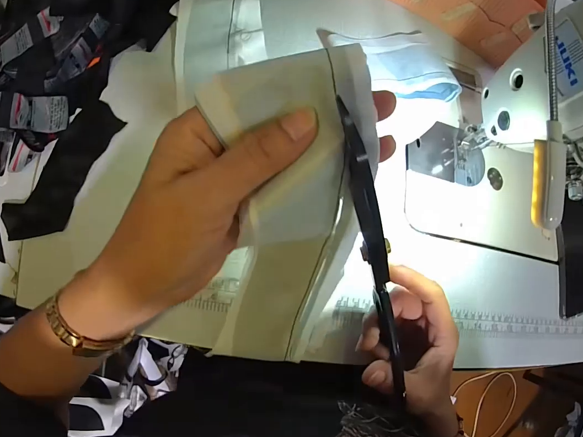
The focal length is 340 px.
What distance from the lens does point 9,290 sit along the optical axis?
0.778ft

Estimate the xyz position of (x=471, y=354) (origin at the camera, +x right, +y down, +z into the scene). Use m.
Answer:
(0.188, 0.129, 0.287)

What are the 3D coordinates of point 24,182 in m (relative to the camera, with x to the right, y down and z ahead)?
(-0.256, -0.043, 0.253)

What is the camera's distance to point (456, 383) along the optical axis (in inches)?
38.00

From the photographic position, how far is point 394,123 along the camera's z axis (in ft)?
1.004

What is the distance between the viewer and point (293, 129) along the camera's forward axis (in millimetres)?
131

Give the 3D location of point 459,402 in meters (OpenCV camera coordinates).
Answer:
(0.621, 0.612, 0.952)

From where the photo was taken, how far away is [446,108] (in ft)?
1.054

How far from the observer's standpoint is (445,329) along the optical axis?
20.7 centimetres

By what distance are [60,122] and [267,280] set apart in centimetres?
24.5

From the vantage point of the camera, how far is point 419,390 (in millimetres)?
195

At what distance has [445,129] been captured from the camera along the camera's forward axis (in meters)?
0.322

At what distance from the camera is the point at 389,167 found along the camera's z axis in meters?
0.304
